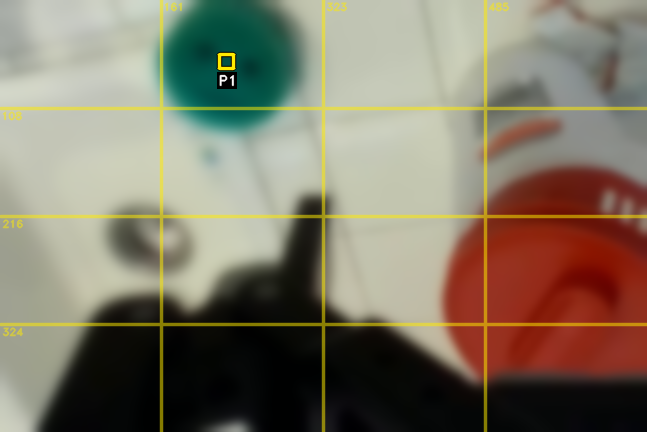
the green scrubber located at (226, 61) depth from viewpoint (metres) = 0.50
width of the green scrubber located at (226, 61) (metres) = 0.10
